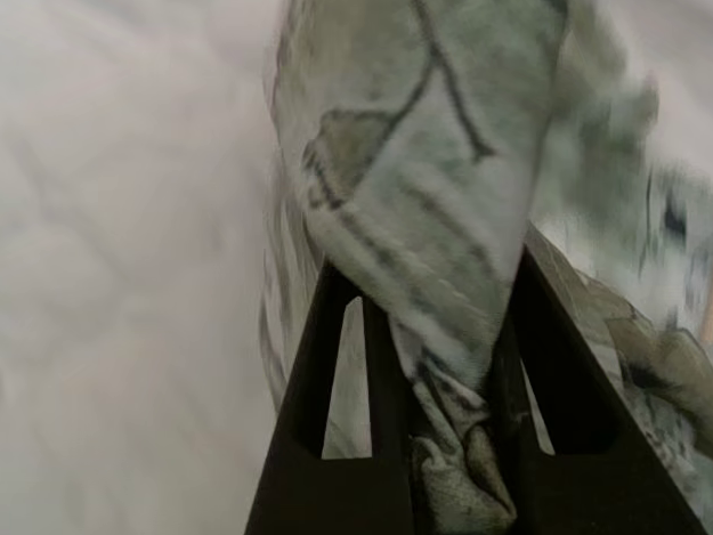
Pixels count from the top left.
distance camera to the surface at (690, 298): 15in.
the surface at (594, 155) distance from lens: 16in.
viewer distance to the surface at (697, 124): 17in.
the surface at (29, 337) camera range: 13in.
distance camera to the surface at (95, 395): 13in.
